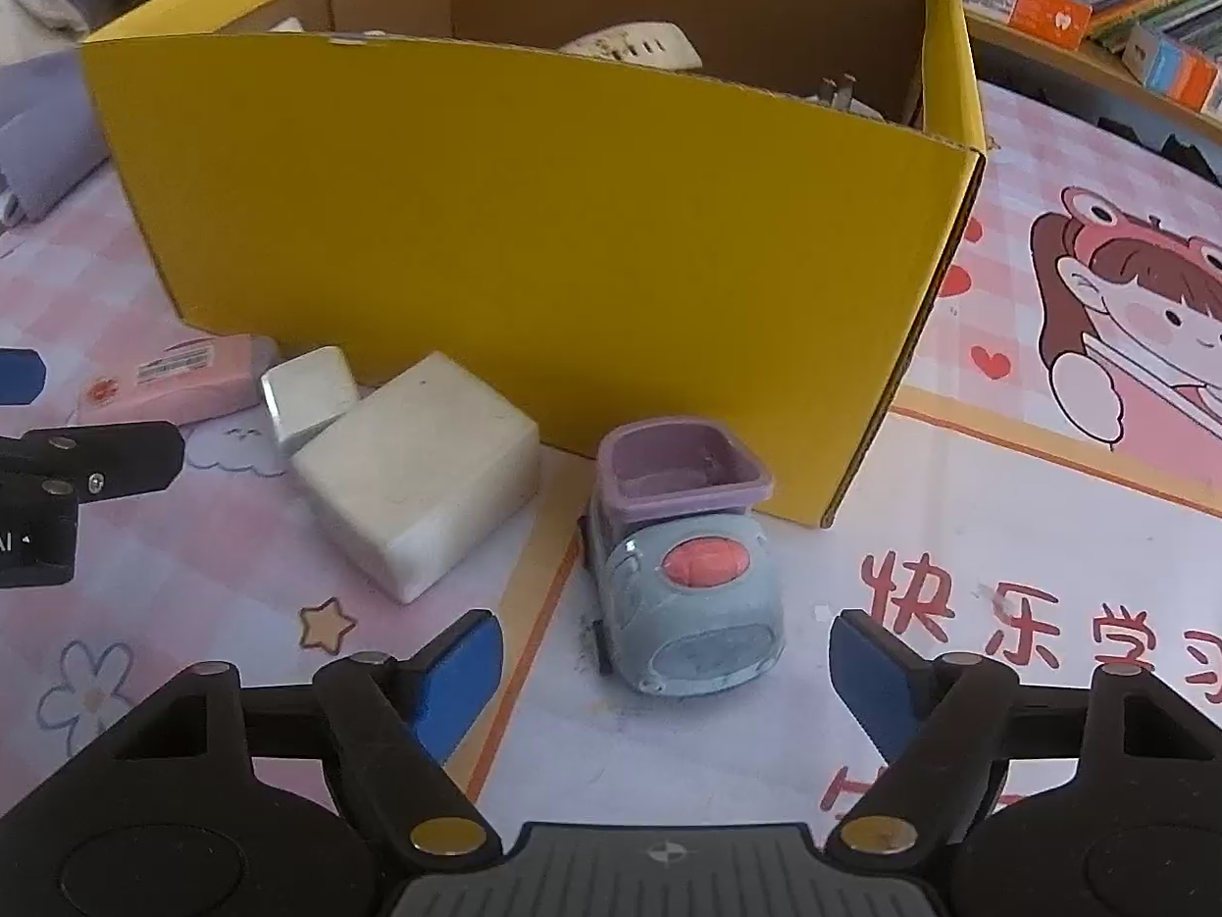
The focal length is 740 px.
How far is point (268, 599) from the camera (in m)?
0.17
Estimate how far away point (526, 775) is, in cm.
15.4
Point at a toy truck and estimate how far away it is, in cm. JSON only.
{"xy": [683, 572], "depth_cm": 14.5}
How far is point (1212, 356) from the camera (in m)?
0.27
